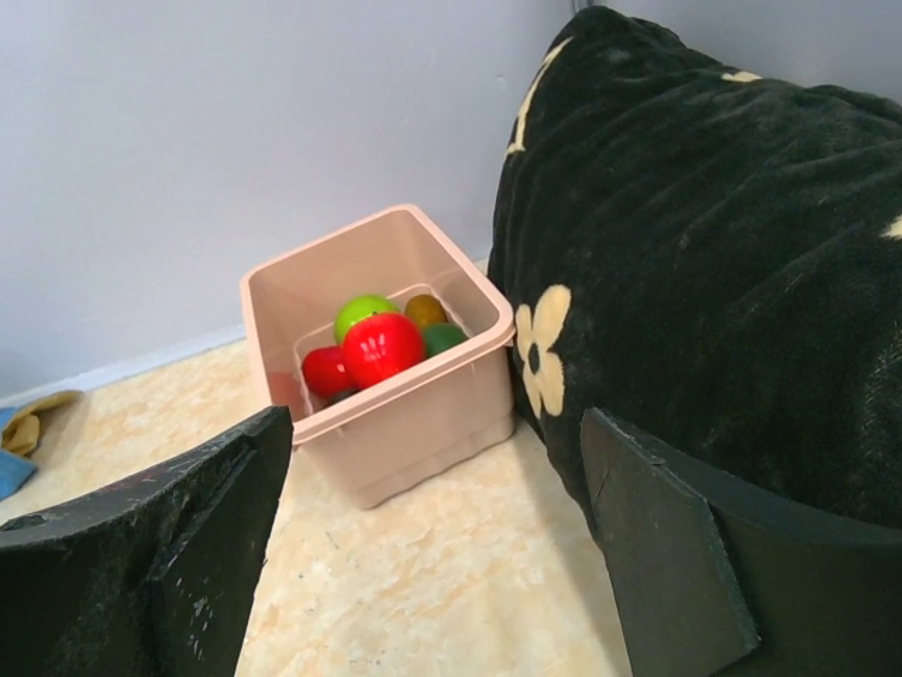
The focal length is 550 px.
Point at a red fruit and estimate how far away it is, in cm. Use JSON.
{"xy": [384, 344], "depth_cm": 49.9}
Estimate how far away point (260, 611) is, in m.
0.457
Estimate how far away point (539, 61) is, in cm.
66.9
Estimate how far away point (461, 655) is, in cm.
39.1
